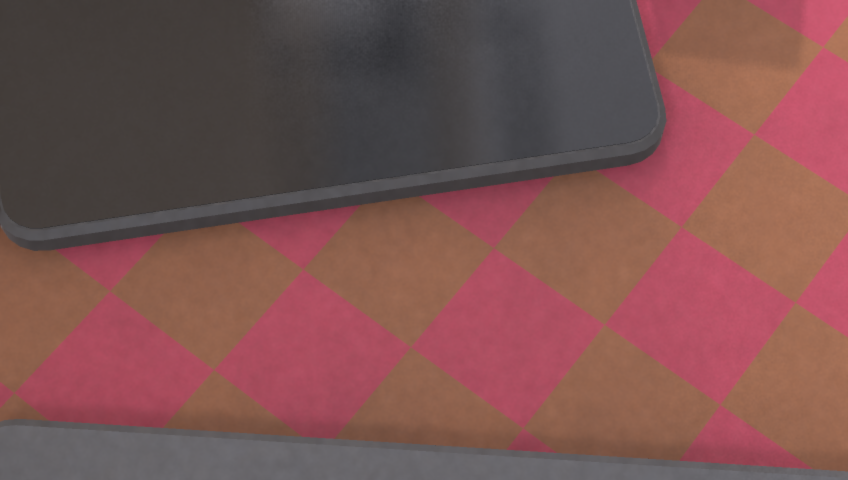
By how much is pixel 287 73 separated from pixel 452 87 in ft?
0.12

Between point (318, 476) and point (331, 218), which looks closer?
point (318, 476)

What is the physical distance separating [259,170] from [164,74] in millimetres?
32

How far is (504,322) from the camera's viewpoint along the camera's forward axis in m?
0.34

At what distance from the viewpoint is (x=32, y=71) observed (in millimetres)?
358

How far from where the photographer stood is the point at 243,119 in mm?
353

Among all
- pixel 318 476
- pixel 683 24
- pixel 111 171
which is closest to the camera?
pixel 318 476

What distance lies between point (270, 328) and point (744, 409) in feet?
0.32

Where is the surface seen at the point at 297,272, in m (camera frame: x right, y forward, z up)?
(-0.026, 0.347, -0.007)

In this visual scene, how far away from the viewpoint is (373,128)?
353mm

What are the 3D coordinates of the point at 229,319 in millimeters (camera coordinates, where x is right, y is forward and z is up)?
(-40, 342, -16)

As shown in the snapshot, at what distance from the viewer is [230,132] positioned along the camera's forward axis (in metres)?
0.35

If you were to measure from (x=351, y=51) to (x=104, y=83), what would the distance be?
0.175 feet

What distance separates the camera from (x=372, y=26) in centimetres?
36.4

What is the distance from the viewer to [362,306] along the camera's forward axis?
344 millimetres

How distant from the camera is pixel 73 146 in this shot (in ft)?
1.15

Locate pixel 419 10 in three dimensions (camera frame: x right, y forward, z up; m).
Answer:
(-0.001, 0.366, 0.050)

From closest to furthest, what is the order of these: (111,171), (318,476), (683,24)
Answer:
(318,476), (111,171), (683,24)

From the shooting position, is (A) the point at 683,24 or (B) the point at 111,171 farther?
(A) the point at 683,24

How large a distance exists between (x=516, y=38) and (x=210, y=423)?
0.350ft

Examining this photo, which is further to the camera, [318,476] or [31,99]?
[31,99]

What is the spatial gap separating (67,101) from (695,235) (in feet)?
0.45

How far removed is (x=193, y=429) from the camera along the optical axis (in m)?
0.33
